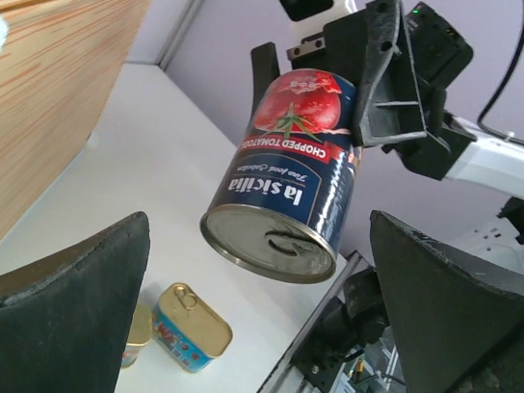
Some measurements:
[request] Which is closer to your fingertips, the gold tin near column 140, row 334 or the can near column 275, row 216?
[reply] The can.
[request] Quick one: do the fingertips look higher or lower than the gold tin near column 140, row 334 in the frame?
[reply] Higher.
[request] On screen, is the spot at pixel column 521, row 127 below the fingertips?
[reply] No.
